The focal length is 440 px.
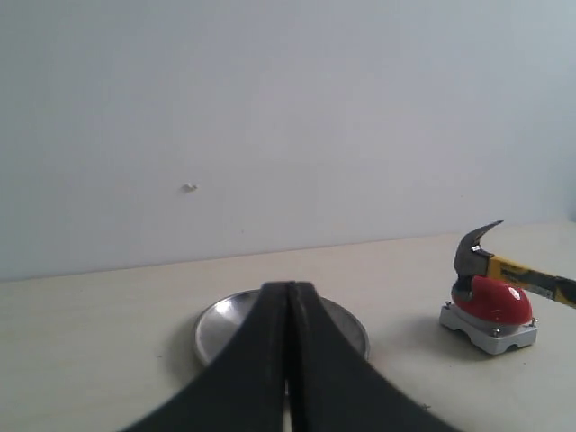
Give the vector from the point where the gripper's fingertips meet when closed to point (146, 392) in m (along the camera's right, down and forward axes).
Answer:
(-0.136, 0.156, 0.308)

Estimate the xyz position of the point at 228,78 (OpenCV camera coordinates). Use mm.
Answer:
(-84, -170, 642)

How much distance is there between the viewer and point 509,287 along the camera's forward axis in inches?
21.17

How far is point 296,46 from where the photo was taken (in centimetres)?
66.4

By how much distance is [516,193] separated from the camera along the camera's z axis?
0.960 m

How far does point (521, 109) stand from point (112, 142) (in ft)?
2.488

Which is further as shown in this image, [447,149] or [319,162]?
[447,149]

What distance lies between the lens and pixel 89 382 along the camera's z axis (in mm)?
435

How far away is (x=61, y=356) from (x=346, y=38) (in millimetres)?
573

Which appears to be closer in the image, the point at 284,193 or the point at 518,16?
the point at 284,193

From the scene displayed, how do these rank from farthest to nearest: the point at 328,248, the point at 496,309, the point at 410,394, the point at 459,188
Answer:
the point at 459,188 > the point at 328,248 > the point at 496,309 > the point at 410,394

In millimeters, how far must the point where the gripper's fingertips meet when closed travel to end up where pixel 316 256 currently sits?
653

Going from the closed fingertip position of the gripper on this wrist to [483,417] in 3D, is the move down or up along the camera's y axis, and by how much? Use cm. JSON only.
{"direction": "down", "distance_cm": 17.8}

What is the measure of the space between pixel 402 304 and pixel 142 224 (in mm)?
395

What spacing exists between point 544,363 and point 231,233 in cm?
46.0

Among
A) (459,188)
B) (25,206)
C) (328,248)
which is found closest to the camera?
(25,206)

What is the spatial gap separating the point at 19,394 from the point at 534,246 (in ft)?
2.883

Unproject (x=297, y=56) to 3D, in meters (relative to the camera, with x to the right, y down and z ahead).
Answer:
(0.017, -0.211, 0.670)

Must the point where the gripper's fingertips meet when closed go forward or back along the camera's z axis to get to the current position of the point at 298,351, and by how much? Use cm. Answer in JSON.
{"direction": "back", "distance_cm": 3.3}

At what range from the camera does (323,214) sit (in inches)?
30.94

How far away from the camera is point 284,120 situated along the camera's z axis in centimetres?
69.7

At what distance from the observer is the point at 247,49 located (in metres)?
0.638

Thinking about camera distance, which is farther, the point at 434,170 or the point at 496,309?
the point at 434,170

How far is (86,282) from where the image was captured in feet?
2.060

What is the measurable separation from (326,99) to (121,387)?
49.5cm

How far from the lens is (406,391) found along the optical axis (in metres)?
0.452

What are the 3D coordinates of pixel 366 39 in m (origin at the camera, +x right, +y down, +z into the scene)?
(0.127, -0.249, 0.705)
